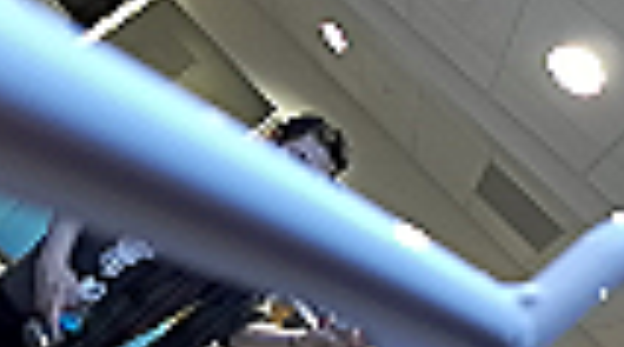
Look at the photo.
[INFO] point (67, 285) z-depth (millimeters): 1054
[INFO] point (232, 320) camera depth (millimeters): 1218
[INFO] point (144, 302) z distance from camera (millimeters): 1073
